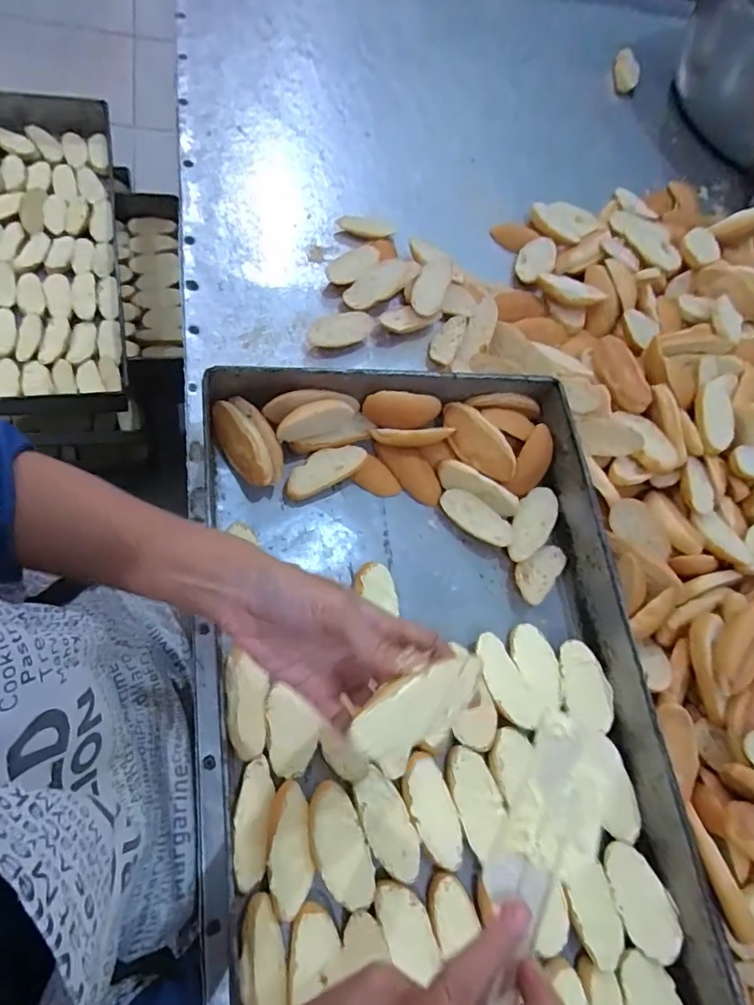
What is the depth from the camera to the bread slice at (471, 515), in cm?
51.5
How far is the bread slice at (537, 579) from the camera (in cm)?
50.9
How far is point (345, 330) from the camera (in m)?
0.558
